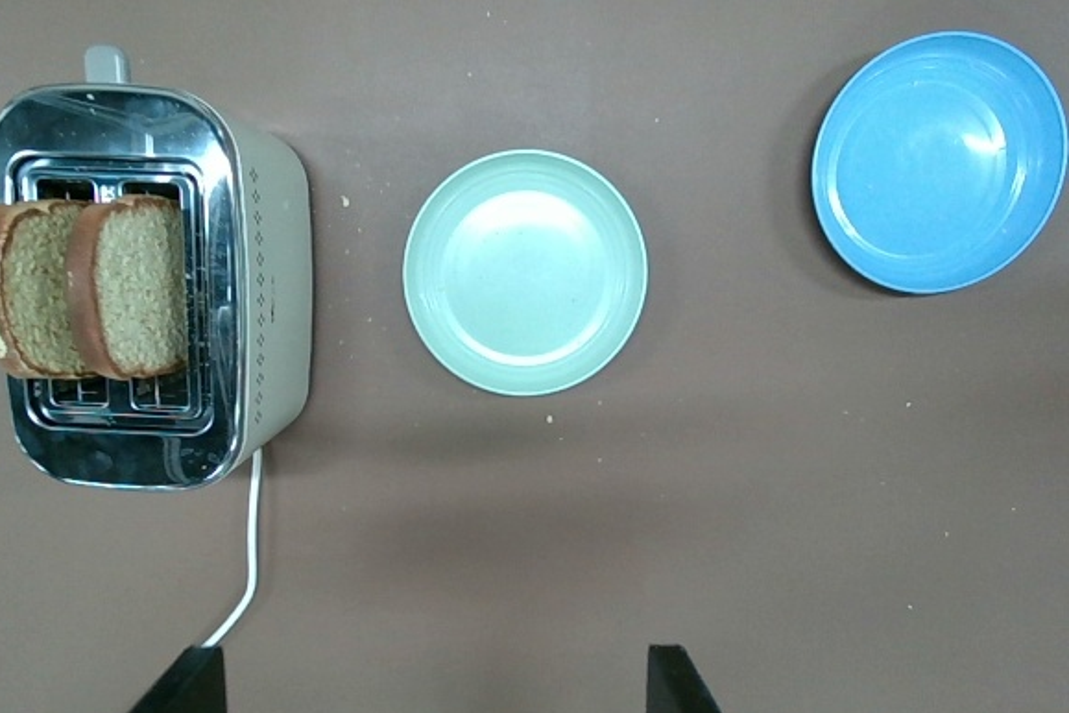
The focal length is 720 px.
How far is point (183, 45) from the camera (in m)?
0.579
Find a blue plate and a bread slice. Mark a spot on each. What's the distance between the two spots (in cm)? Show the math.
Blue plate: pixel (940, 150), depth ≈ 57.3 cm
Bread slice: pixel (128, 289), depth ≈ 41.0 cm
Difference in the image plane ≈ 59.0 cm
Depth difference = 57.3 - 41.0 = 16.3 cm
Distance = √(difference in the image plane² + depth difference²) = √(59.0² + 16.3²) = 61.2 cm
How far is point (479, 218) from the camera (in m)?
0.592
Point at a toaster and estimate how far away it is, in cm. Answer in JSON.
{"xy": [106, 137], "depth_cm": 41.7}
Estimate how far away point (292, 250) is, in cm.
53.7
